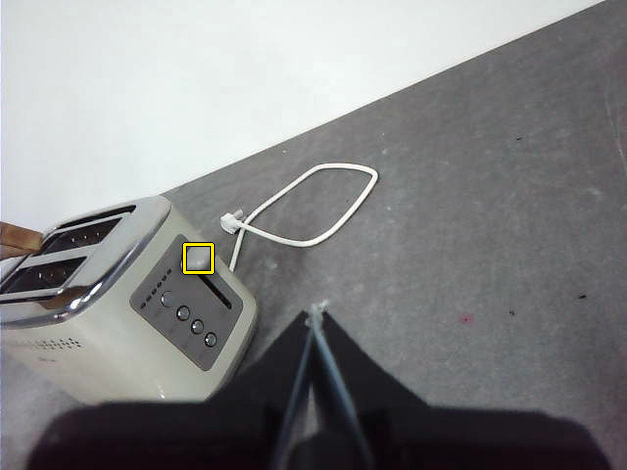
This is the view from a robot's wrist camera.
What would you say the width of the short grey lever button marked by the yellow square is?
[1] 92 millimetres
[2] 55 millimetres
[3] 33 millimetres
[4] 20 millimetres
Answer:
3
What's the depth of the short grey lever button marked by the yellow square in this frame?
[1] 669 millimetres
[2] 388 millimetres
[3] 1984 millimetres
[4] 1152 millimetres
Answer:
2
